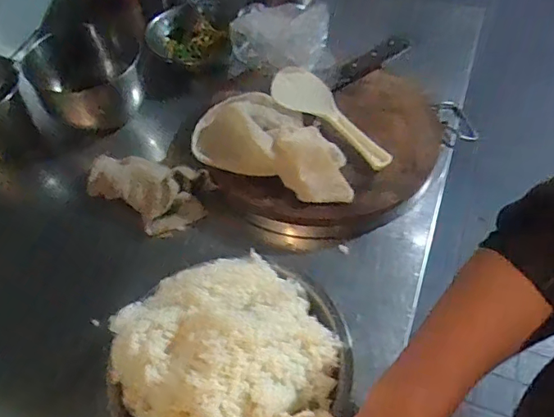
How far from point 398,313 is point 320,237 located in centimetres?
13.6

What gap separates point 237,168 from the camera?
0.646 m

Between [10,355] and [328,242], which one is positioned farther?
[10,355]

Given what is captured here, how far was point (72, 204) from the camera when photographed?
2.575 feet

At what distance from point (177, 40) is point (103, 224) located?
1.161 feet

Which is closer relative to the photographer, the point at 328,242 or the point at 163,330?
the point at 163,330

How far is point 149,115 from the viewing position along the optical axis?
0.821 m

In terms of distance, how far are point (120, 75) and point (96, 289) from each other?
1.142 feet

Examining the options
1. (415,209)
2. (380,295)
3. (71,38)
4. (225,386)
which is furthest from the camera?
(71,38)

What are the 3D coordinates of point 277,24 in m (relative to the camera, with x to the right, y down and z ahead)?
(0.001, -0.310, 0.805)

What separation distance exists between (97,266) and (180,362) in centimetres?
44.7

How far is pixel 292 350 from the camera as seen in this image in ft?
1.420

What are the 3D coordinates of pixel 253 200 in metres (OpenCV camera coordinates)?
(-0.031, -0.010, 0.629)

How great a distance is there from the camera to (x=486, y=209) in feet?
2.831

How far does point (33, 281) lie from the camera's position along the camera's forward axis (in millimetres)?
758

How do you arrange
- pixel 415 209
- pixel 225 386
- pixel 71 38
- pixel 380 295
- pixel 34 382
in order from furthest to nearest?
pixel 71 38
pixel 34 382
pixel 415 209
pixel 380 295
pixel 225 386

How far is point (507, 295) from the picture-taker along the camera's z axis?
36.0cm

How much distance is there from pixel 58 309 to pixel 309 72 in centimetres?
55.1

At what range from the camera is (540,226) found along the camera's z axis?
368 mm

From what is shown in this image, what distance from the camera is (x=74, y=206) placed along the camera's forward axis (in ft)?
2.579

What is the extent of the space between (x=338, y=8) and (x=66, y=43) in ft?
2.016

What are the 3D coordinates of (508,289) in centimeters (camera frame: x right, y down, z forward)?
(17.5, 6.1, 36.2)

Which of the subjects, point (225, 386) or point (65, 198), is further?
point (65, 198)
